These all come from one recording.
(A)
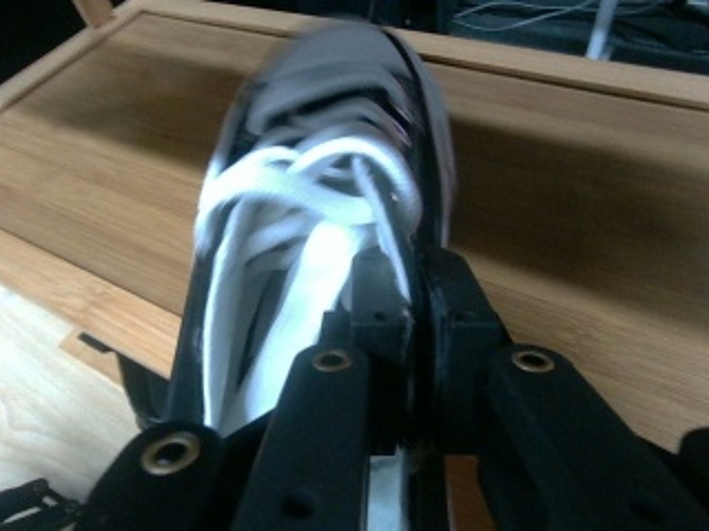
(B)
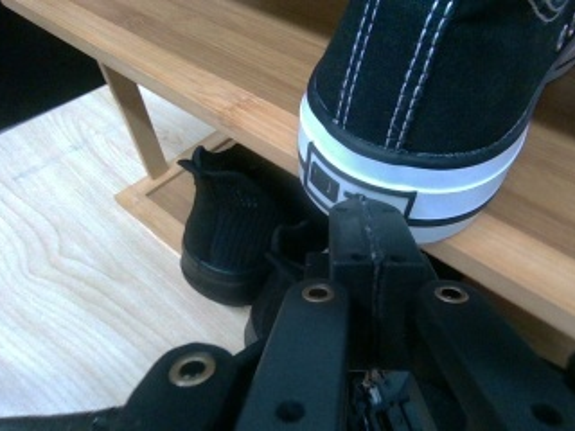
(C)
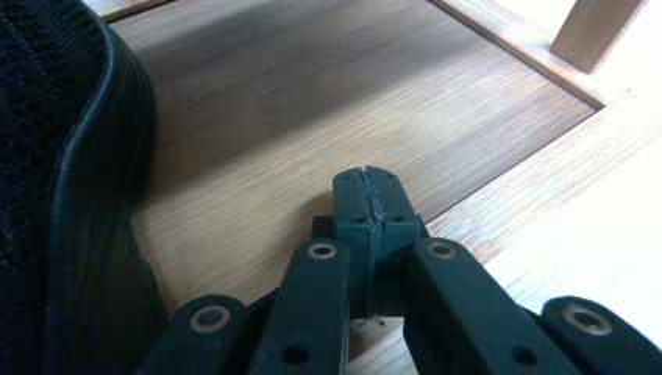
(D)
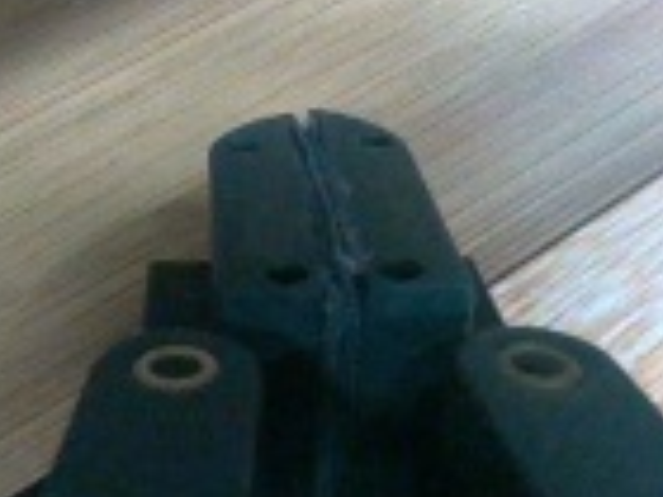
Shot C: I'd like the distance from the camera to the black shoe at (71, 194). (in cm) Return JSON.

{"value_cm": 8.4}

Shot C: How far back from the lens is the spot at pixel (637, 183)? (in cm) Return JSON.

{"value_cm": 11.7}

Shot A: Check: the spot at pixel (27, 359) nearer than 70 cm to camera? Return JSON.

{"value": true}

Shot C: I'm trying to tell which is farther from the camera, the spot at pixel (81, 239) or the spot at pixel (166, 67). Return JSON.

{"value": "spot at pixel (166, 67)"}

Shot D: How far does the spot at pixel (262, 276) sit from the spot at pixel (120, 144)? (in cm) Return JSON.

{"value_cm": 5.2}

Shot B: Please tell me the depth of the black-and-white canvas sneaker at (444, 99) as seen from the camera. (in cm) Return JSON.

{"value_cm": 10.7}

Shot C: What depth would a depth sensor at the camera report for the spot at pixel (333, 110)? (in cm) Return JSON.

{"value_cm": 14.5}

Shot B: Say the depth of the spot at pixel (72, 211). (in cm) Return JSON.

{"value_cm": 38.3}

